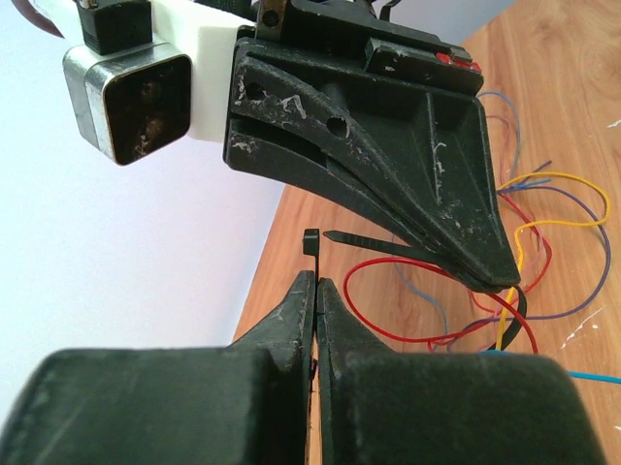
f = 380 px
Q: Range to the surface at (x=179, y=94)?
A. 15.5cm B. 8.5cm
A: A.
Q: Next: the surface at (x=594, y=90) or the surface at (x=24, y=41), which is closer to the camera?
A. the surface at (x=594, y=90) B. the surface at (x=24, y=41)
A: A.
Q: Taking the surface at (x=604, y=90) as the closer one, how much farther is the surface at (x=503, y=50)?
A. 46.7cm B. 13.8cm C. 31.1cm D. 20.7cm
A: B.
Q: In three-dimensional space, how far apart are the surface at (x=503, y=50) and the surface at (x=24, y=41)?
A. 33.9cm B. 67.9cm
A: B.
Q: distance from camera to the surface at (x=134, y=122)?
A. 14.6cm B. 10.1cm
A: A.
